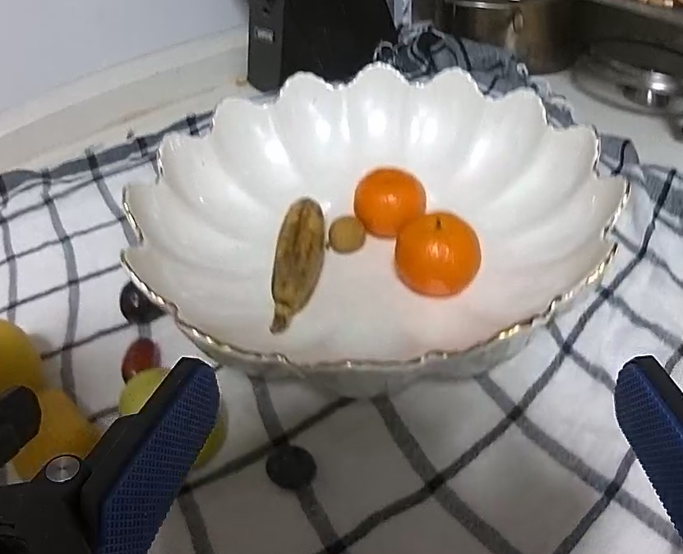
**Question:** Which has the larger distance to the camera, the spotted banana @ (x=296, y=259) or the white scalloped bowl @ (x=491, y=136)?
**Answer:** The white scalloped bowl

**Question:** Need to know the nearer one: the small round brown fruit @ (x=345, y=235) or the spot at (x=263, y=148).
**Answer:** The small round brown fruit @ (x=345, y=235)

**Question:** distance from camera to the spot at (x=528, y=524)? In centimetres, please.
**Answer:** 18.6 cm

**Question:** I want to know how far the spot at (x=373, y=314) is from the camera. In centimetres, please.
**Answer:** 27.6 cm

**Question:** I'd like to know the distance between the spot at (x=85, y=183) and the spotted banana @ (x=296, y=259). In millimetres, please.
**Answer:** 270 mm

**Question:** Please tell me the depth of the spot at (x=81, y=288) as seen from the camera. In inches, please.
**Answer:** 12.8 in

